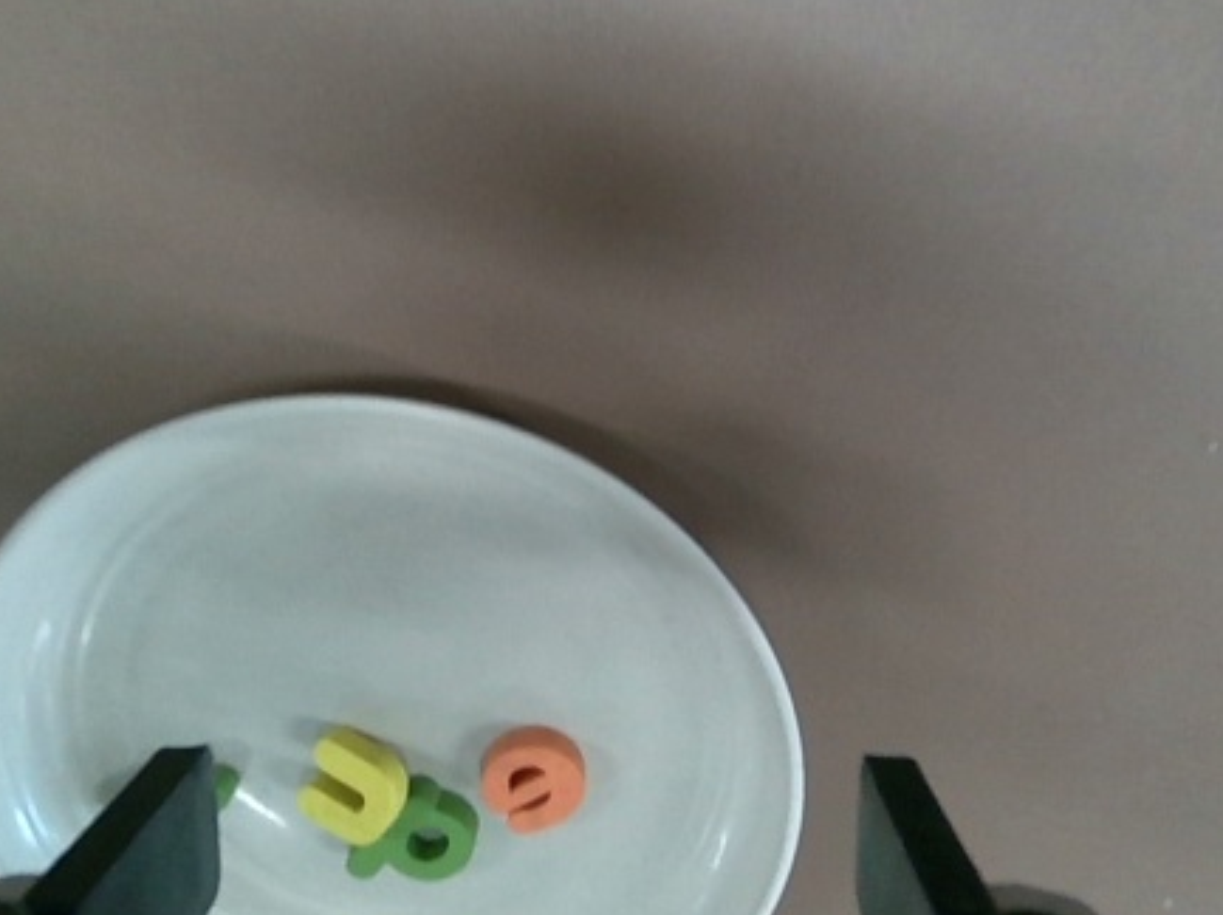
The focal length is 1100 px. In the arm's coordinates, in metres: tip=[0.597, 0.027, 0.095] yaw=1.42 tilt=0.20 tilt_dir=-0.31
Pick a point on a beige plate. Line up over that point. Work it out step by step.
Beige plate: at (645, 634)
Where the gripper would land: (580, 523)
Error right in the image ≈ 0.014 m
Error up in the image ≈ -0.030 m
Image right, in the arm's axes = (cos(yaw), sin(yaw)) = (cos(1.42), sin(1.42)) = (0.150, 0.989)
Image up, in the arm's axes = (-sin(yaw), cos(yaw)) = (-0.989, 0.150)
Move = error right × image right + error up × image up = 0.014 × (0.150, 0.989) + (-0.030) × (-0.989, 0.150) = (0.032, 0.009) m
New position = tip + move = (0.597, 0.027) + (0.032, 0.009) = (0.629, 0.036) m
Distance to move = √(0.032² + 0.009²) = 0.033 m
Lined up already (within 0.02 m)? 0.033 ≥ 0.02, so no
